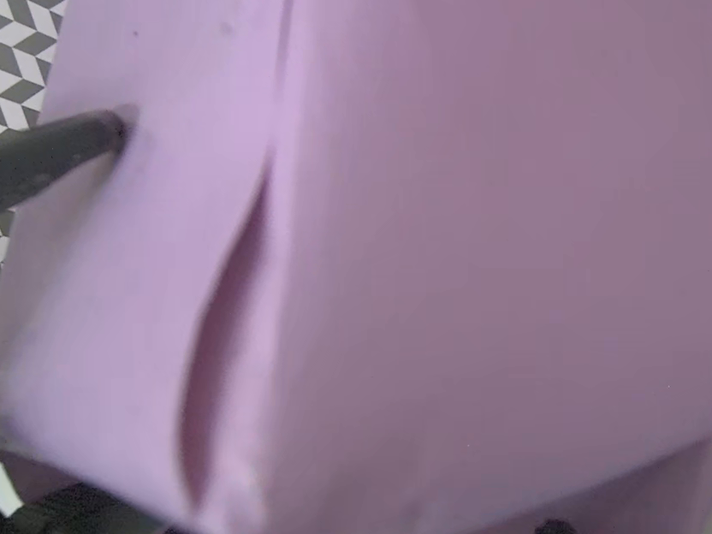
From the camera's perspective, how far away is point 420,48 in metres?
0.061

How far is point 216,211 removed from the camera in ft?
0.202

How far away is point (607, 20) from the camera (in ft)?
0.250

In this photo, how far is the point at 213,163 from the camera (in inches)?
2.54

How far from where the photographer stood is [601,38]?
2.98 inches

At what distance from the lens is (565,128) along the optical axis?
72 millimetres

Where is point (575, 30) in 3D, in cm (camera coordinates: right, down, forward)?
(3.0, -3.0, 7.3)

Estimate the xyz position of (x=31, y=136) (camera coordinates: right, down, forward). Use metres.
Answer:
(-0.046, -0.018, 0.084)

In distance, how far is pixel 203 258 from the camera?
6.2 cm

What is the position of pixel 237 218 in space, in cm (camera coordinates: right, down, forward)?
(-1.2, -0.5, 5.8)

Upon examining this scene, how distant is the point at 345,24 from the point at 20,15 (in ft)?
2.307

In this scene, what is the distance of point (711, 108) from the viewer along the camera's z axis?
0.085 m

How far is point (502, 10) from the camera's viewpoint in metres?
0.066
